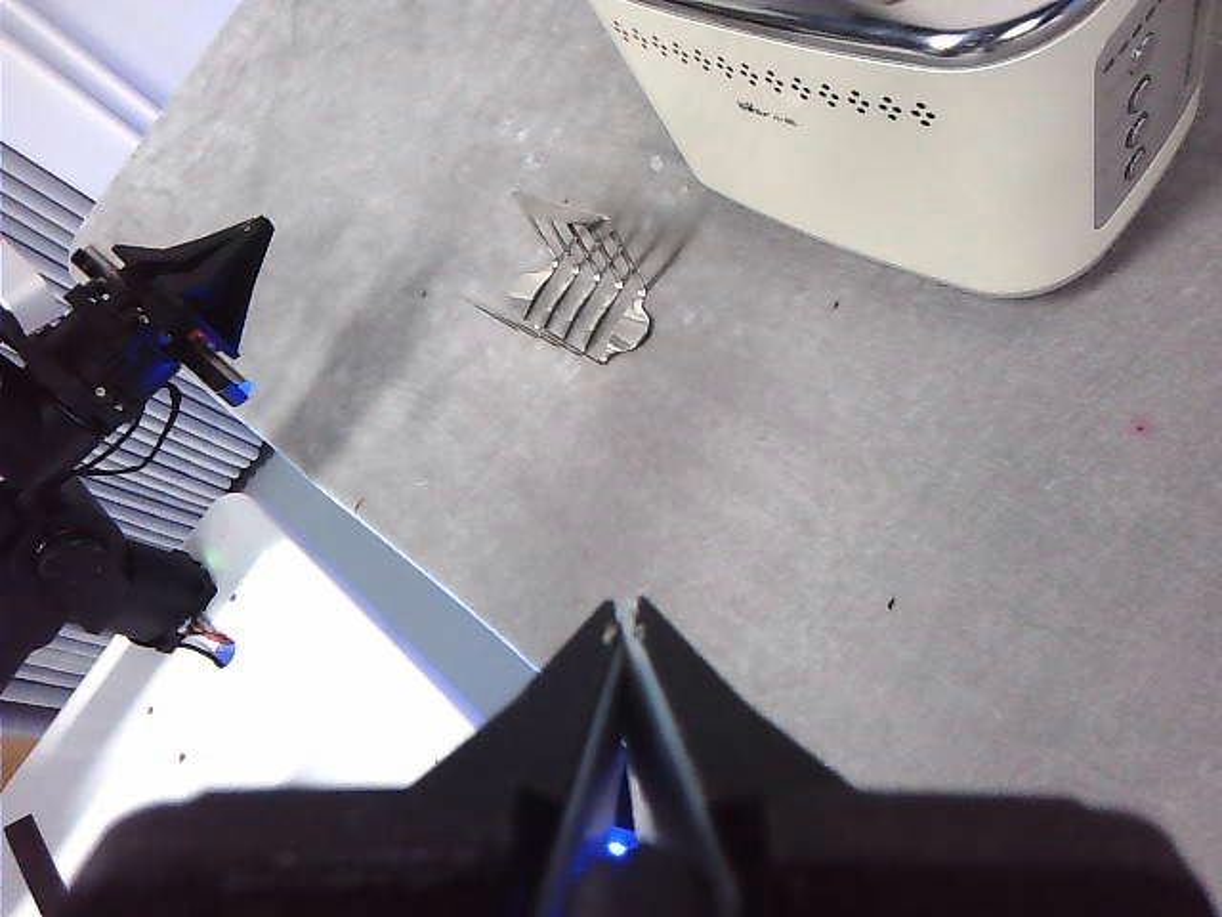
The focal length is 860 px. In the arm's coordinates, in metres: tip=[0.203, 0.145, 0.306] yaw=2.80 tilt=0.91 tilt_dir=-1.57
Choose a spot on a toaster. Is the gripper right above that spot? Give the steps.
Toaster: at (936, 115)
Going straight down, the gripper lands at: (893, 817)
Offset right in the image ≈ 0.062 m
Offset up in the image ≈ 0.219 m
Image right, in the arm's axes = (cos(yaw), sin(yaw)) = (cos(2.80), sin(2.80)) = (-0.942, 0.335)
Image up, in the arm's axes = (-sin(yaw), cos(yaw)) = (-0.335, -0.942)
Move = offset right × image right + offset up × image up = 0.062 × (-0.942, 0.335) + 0.219 × (-0.335, -0.942) = (-0.132, -0.186) m
New position = tip + move = (0.203, 0.145) + (-0.132, -0.186) = (0.071, -0.041) m
Length of the move = √((-0.132)² + (-0.186)²) = 0.228 m
Lined up (within 0.02 m)? 0.228 ≥ 0.02, so no
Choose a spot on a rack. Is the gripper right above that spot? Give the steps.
Rack: at (583, 285)
Going straight down, the gripper lands at: (893, 817)
Offset right in the image ≈ -0.148 m
Offset up in the image ≈ 0.312 m
Image right, in the arm's axes = (cos(yaw), sin(yaw)) = (cos(2.80), sin(2.80)) = (-0.942, 0.335)
Image up, in the arm's axes = (-sin(yaw), cos(yaw)) = (-0.335, -0.942)
Move = offset right × image right + offset up × image up = -0.148 × (-0.942, 0.335) + 0.312 × (-0.335, -0.942) = (0.035, -0.343) m
New position = tip + move = (0.203, 0.145) + (0.035, -0.343) = (0.238, -0.198) m
Length of the move = √(0.035² + (-0.343)²) = 0.345 m
Lined up (within 0.02 m)? 0.345 ≥ 0.02, so no
